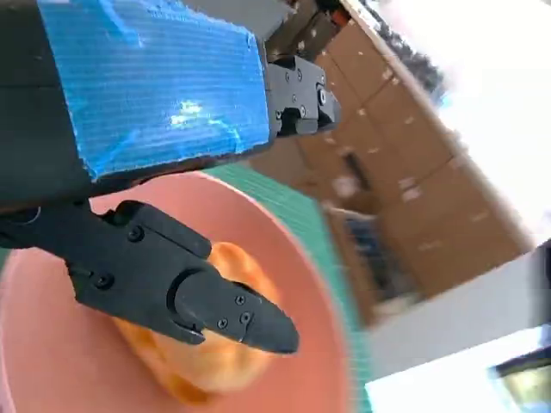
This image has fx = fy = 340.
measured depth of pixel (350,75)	2.17 meters
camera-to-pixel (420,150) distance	1.73 meters
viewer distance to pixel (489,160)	1.79 meters
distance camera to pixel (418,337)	0.92 meters
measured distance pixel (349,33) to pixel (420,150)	1.06 meters
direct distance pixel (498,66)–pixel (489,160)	0.54 meters
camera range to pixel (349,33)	2.26 meters
